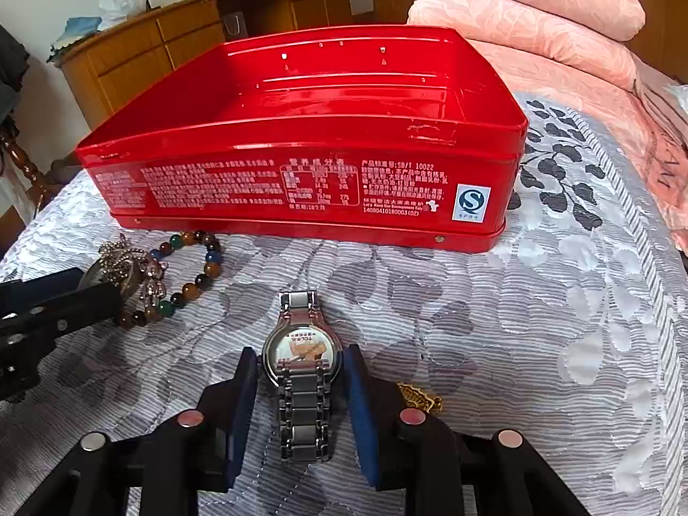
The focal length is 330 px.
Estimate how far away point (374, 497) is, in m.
0.090
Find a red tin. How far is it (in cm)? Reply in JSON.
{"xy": [358, 133], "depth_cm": 11.7}
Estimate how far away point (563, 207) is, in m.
0.154
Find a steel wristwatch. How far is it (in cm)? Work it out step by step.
Pixel: (301, 354)
Endpoints: (268, 376), (336, 376)
Apparent span = 336 - 268 = 68 px
Real span ≈ 2.5 cm
Depth = focal length × real span / apparent span = 330 × 2.5 / 68 = 12.1 cm
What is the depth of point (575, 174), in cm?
17.0
